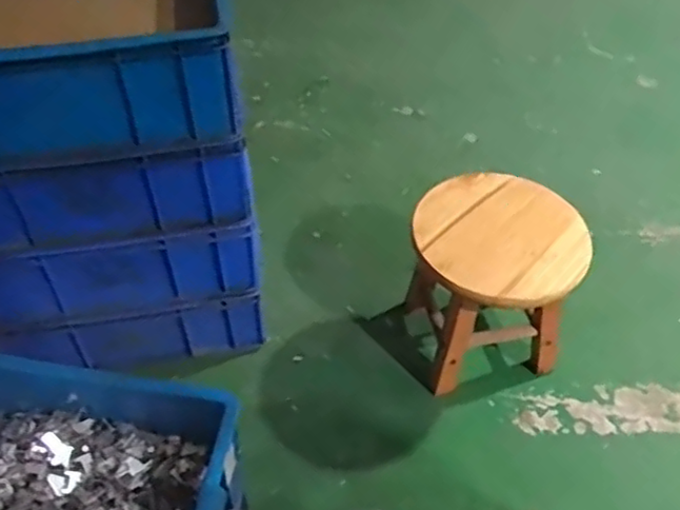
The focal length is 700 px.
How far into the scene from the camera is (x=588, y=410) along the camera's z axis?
3.461 feet

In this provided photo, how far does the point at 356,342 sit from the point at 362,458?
0.19 meters

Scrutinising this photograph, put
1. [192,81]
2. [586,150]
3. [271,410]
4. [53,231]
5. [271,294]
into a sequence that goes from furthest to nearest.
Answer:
[586,150]
[271,294]
[271,410]
[53,231]
[192,81]

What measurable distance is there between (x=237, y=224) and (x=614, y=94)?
100.9 centimetres

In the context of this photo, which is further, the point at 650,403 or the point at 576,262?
the point at 650,403

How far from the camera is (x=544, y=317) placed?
1.03 meters

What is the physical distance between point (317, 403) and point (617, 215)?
28.36 inches

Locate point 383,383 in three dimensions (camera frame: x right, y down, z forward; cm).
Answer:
(6.9, 20.1, 109.5)

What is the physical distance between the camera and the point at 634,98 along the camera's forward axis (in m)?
1.52

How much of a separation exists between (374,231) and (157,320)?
1.486ft

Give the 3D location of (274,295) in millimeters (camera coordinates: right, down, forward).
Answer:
(-120, 74, 1273)

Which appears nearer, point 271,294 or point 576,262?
point 576,262

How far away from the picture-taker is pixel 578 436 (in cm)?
102.7

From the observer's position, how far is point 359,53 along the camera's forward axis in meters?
1.62

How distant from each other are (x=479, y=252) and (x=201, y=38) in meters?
0.46

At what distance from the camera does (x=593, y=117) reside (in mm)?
1497

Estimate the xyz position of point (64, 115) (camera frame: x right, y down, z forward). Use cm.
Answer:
(-34.3, -17.4, 86.6)

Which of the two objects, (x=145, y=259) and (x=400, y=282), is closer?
(x=145, y=259)

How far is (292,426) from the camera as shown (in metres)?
1.05

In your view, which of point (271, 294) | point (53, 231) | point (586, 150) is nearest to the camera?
point (53, 231)

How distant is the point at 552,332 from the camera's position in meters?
1.05

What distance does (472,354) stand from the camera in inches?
43.44

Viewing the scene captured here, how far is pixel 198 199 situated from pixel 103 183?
0.11 meters
